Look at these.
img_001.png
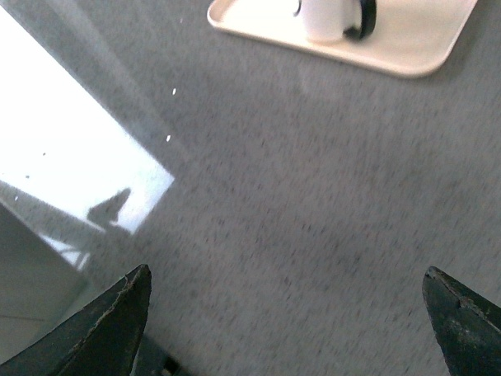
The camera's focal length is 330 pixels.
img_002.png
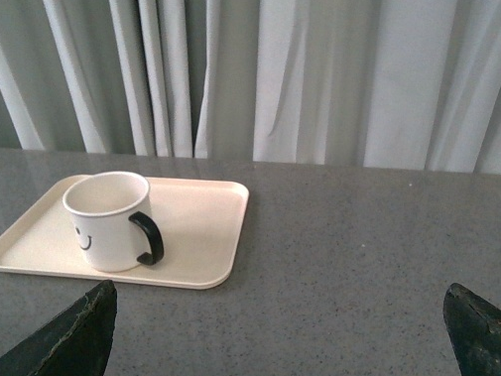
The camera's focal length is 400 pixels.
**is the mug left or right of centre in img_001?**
right

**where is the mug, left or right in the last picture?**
left

